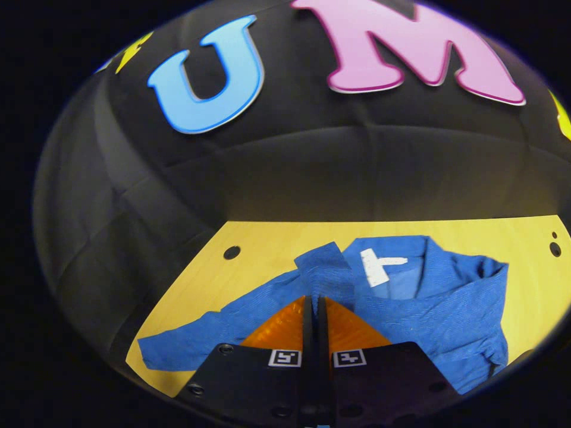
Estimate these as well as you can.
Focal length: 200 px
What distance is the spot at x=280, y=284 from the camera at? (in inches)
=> Roughly 13.8 inches from the viewpoint.
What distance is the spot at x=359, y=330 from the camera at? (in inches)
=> Roughly 3.1 inches from the viewpoint.
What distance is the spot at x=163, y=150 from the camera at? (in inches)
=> Roughly 16.4 inches from the viewpoint.
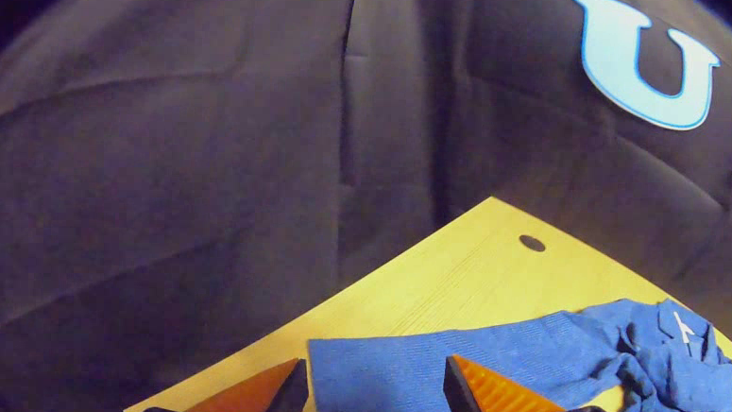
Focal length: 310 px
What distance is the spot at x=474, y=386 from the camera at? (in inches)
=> Roughly 3.9 inches from the viewpoint.
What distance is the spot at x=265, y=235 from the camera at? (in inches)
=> Roughly 23.1 inches from the viewpoint.
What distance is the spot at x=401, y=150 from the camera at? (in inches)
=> Roughly 27.8 inches from the viewpoint.
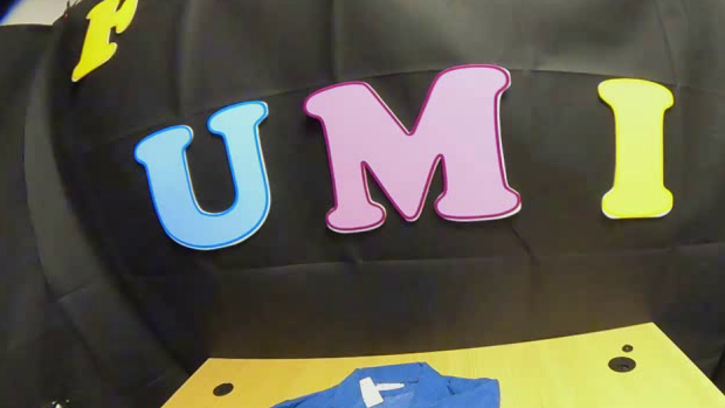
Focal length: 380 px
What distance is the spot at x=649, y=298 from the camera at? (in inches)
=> Roughly 24.1 inches from the viewpoint.
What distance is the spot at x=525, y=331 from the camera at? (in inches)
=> Roughly 27.4 inches from the viewpoint.
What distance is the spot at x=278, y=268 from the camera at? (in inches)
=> Roughly 30.9 inches from the viewpoint.
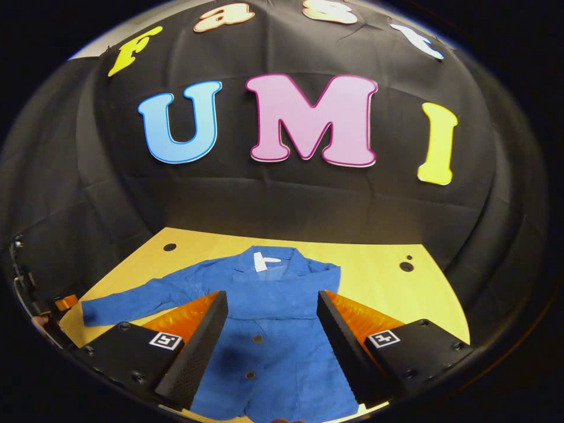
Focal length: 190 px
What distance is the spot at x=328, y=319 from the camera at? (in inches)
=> Roughly 4.4 inches from the viewpoint.
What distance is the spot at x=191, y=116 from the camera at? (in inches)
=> Roughly 18.9 inches from the viewpoint.
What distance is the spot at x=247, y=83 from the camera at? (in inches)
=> Roughly 16.6 inches from the viewpoint.
